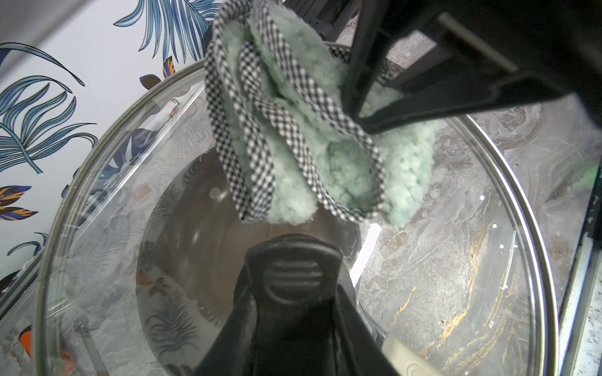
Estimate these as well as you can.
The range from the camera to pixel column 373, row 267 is 12.7 inches.
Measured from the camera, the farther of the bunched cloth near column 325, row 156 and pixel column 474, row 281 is pixel column 474, row 281.
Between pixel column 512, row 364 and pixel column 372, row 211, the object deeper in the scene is pixel column 512, row 364.
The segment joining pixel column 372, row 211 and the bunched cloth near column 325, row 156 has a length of 1.2 inches.
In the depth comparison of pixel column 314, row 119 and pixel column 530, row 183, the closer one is pixel column 314, row 119.
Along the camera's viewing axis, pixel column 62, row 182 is 16.4 inches out.
